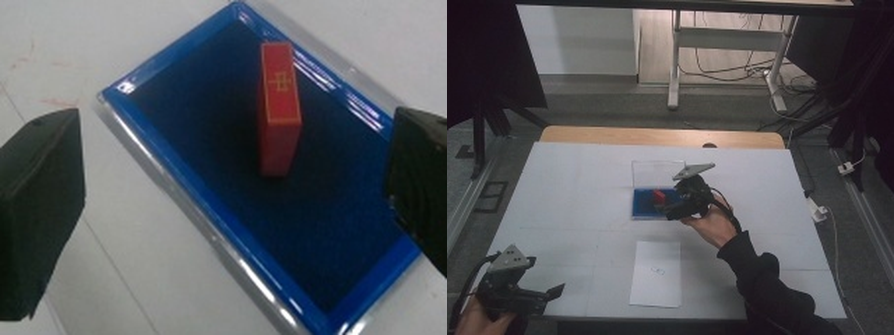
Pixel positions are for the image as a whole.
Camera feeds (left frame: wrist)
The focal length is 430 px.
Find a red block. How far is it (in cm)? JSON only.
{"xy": [280, 109], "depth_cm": 13.1}
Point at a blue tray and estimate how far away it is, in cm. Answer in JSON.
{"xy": [174, 95], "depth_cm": 18.8}
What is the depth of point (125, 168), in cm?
18.9
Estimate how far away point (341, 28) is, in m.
0.22
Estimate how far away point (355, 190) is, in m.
0.16
